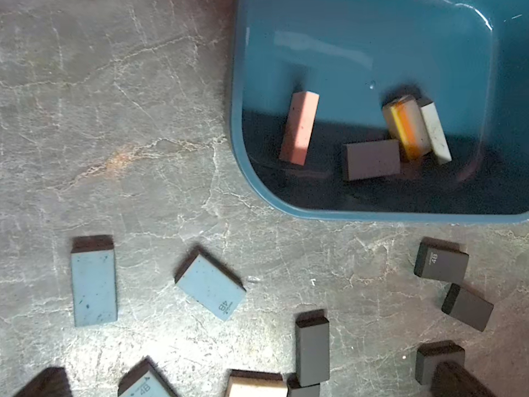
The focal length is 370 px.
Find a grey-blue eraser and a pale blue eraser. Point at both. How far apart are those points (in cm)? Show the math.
Grey-blue eraser: pixel (205, 281), depth ≈ 24.9 cm
Pale blue eraser: pixel (90, 262), depth ≈ 22.6 cm
Gap in the image plane ≈ 6.9 cm
Depth gap = 24.9 - 22.6 = 2.3 cm
Total distance = √(gap in the image plane² + depth gap²) = √(6.9² + 2.3²) = 7.3 cm
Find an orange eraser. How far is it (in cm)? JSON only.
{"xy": [304, 99], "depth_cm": 23.7}
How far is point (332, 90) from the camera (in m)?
0.268
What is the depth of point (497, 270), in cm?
34.0
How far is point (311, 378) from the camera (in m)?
0.282
